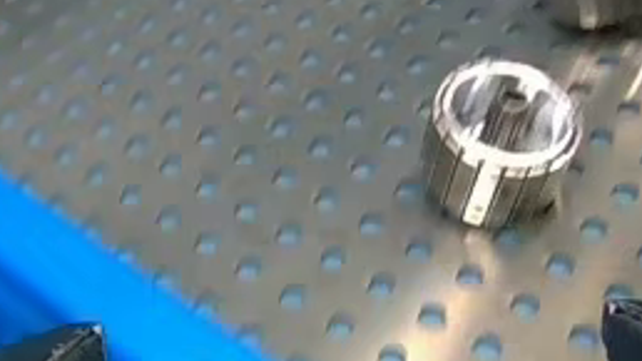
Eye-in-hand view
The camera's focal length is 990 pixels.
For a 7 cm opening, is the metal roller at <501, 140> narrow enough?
Yes.
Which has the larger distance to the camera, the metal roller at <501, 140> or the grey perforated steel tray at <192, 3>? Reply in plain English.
Farther: the grey perforated steel tray
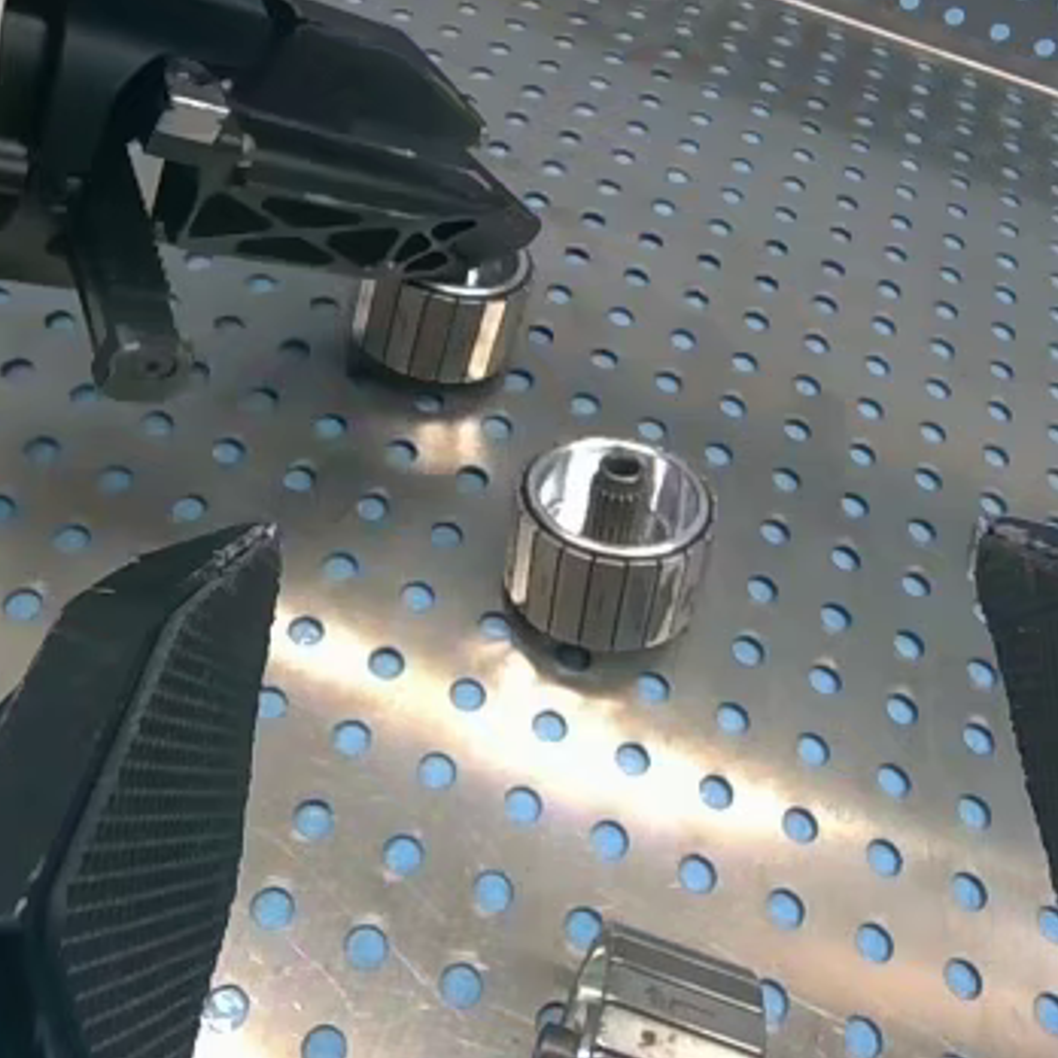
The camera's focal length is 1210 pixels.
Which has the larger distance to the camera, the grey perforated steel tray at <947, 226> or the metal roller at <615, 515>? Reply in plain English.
Farther: the grey perforated steel tray
